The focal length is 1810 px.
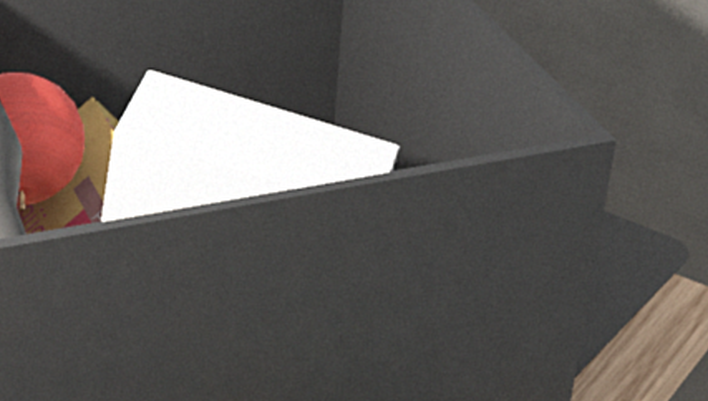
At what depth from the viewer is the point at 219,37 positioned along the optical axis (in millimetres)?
1073

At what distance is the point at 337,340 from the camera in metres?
0.83

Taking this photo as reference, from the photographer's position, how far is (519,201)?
0.83 metres

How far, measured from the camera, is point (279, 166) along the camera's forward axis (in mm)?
863

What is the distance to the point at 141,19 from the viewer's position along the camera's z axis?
41.14 inches

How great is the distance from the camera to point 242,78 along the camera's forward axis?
109.5cm

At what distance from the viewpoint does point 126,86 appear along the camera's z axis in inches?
41.93
